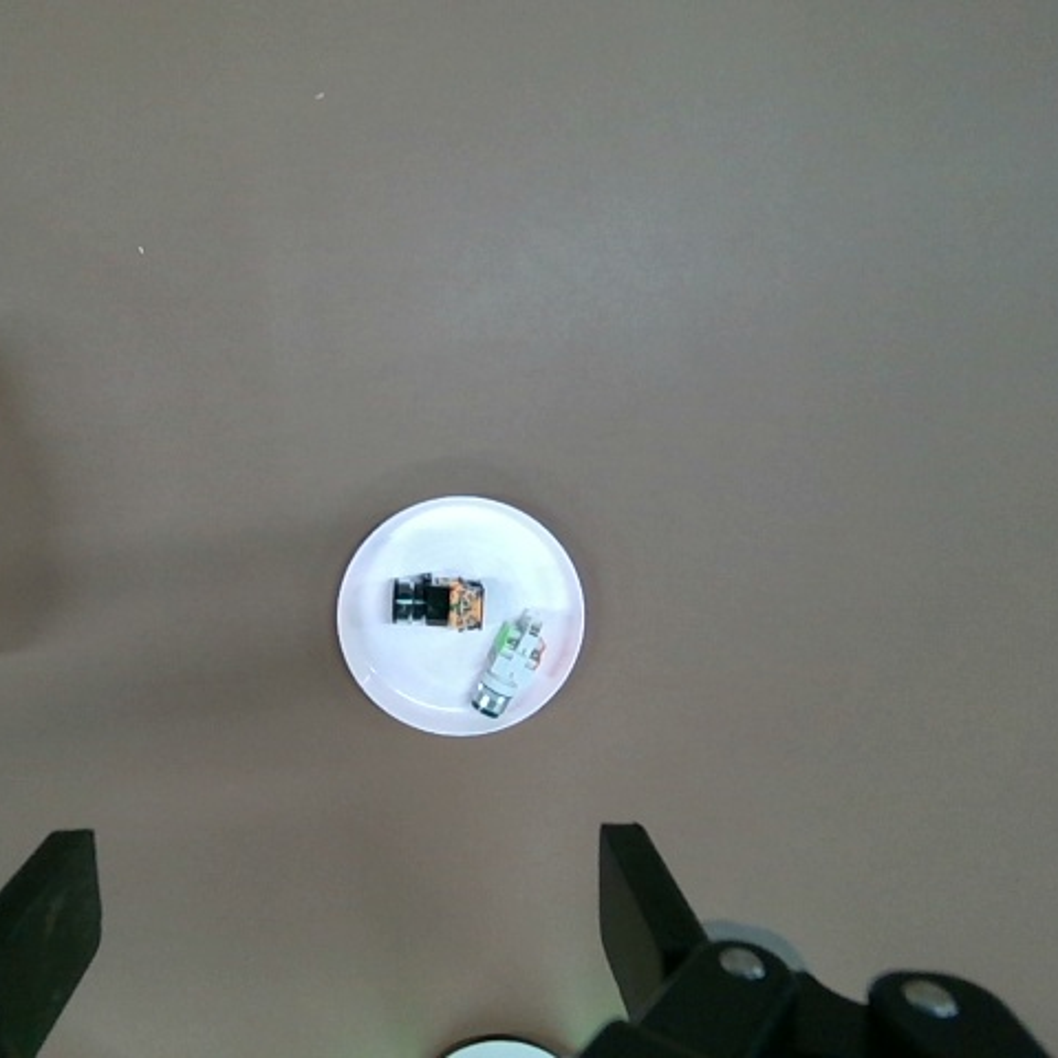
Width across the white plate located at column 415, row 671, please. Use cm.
18.4 cm
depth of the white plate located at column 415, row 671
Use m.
The white plate located at column 415, row 671 sits about 0.660 m away.
